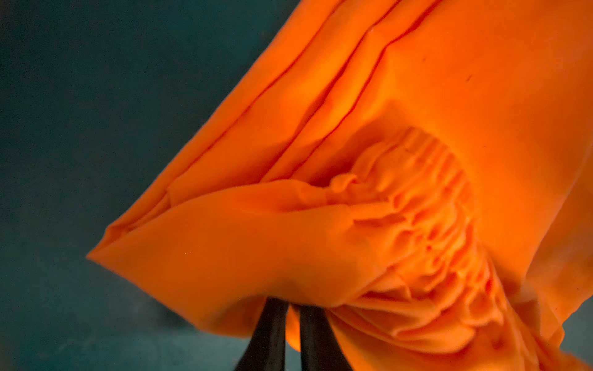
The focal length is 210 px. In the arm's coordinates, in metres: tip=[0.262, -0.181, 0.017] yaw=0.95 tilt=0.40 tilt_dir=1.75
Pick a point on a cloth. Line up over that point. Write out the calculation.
Cloth: at (425, 80)
Going straight down, the gripper lands at: (294, 298)
Offset right in the image ≈ 0.062 m
Offset up in the image ≈ 0.091 m
Image right, in the arm's axes = (cos(yaw), sin(yaw)) = (cos(0.95), sin(0.95)) = (0.582, 0.813)
Image up, in the arm's axes = (-sin(yaw), cos(yaw)) = (-0.813, 0.582)
Move = offset right × image right + offset up × image up = 0.062 × (0.582, 0.813) + 0.091 × (-0.813, 0.582) = (-0.038, 0.103) m
New position = tip + move = (0.262, -0.181) + (-0.038, 0.103) = (0.224, -0.078) m
Length of the move = √((-0.038)² + 0.103²) = 0.110 m
Lined up before the move (within 0.02 m)? 0.110 ≥ 0.02, so no
